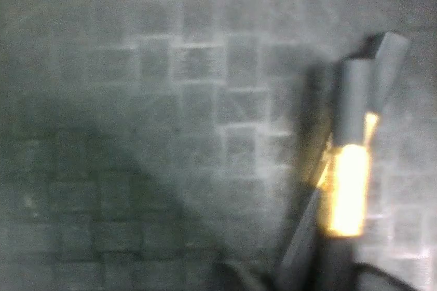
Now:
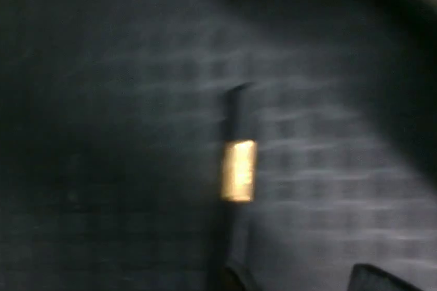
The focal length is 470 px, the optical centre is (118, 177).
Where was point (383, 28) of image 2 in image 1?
out of view
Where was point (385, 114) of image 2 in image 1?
out of view
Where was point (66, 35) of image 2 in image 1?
out of view
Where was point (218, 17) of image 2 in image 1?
out of view
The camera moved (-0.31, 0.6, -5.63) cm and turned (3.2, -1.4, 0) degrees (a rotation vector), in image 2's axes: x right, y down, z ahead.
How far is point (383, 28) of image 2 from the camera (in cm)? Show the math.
In image 1: out of view, so can't triangulate
Depth by eye ≈ 17.5 cm
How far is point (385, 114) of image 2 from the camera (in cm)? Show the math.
In image 1: out of view, so can't triangulate
Depth by eye ≈ 17.9 cm
